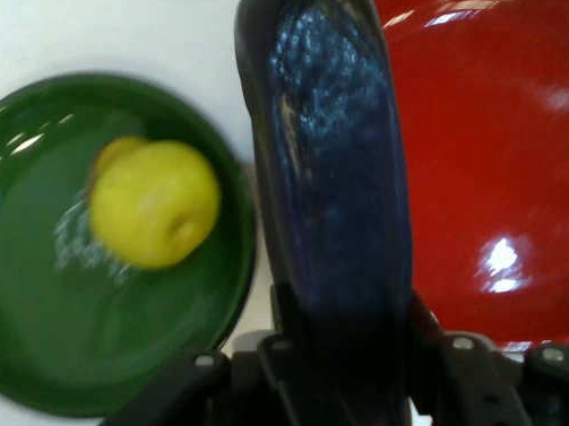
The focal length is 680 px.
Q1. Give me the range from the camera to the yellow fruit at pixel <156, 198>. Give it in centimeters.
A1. Along the camera's viewing axis, the yellow fruit at pixel <156, 198> is 39.1 cm out.

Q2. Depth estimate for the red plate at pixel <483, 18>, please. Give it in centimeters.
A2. From the lens, the red plate at pixel <483, 18> is about 42.5 cm away.

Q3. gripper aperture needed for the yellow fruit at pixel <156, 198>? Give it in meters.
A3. Edge to edge, the yellow fruit at pixel <156, 198> spans 0.071 m.

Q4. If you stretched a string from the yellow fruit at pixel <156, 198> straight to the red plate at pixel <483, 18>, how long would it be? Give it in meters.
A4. The direct distance between the yellow fruit at pixel <156, 198> and the red plate at pixel <483, 18> works out to 0.230 m.

